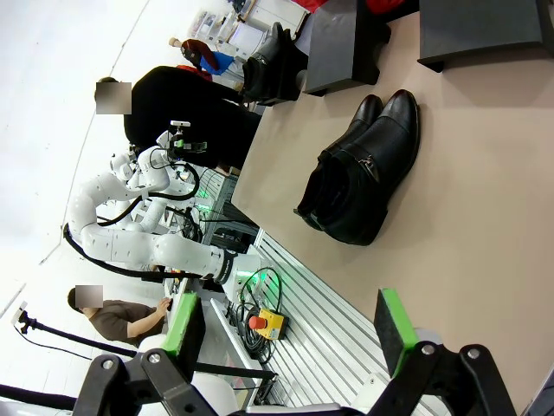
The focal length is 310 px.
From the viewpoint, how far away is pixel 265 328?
0.862 metres

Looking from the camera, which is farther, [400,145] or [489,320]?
[400,145]

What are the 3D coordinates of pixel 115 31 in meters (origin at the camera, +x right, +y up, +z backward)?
(-2.350, 2.651, -3.560)

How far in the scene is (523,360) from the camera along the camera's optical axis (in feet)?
0.730

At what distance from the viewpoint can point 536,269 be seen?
9.60 inches

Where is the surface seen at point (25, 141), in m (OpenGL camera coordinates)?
(-3.886, 1.122, -3.606)

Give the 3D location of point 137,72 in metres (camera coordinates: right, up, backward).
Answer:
(-2.045, 2.069, -3.918)

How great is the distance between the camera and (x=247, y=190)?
3.694 ft

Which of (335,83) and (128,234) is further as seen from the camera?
(128,234)

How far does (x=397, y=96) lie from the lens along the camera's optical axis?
0.471 metres

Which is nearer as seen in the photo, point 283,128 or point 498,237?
point 498,237

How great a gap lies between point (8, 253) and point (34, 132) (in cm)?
191.4

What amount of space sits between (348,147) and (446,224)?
0.186m

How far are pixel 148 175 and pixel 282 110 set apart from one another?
1.983ft

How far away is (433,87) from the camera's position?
0.449 meters

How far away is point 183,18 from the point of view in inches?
149.75

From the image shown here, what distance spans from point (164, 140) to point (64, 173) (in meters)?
4.062

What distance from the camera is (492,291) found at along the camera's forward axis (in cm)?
28.5

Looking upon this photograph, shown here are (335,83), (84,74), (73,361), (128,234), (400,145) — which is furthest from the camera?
(84,74)

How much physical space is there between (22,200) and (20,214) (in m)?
0.251

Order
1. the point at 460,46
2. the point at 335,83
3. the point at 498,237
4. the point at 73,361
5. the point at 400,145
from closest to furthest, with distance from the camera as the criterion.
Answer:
the point at 498,237 < the point at 460,46 < the point at 400,145 < the point at 335,83 < the point at 73,361

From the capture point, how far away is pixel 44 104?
3553 mm

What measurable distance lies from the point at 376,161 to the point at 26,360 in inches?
132.29
